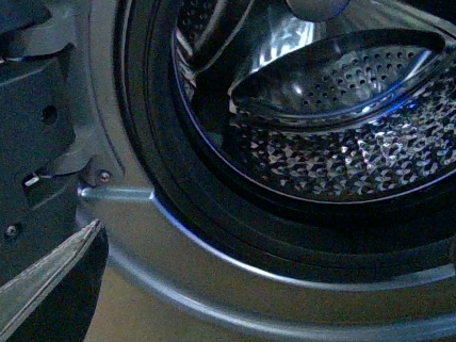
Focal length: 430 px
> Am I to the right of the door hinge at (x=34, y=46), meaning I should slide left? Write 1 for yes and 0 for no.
1
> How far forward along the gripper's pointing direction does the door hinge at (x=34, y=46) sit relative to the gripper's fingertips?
162 millimeters.
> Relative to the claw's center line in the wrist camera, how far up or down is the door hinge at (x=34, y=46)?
2 millimeters up.
